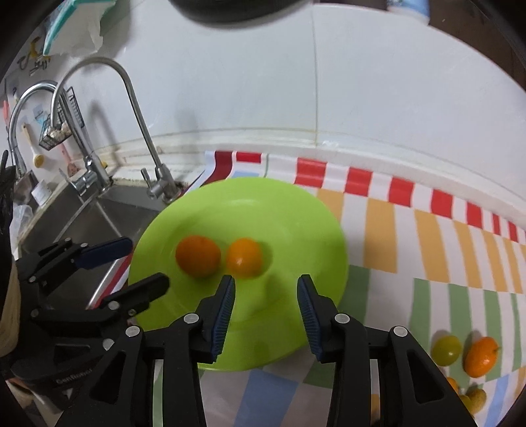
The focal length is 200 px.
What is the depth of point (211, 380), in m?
0.121
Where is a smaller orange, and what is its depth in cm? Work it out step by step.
Pixel: (243, 257)
Endpoints: (244, 237), (244, 278)
Span in the image = 278 - 237 = 41 px
Real span: about 3.6 cm
Depth = focal length * real span / span in the image = 200 * 3.6 / 41 = 17.6 cm
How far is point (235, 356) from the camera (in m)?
0.123
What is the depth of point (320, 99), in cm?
21.8
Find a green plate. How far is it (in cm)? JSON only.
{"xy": [298, 235], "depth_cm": 20.2}
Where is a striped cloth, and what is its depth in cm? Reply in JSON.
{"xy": [437, 264], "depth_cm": 16.3}
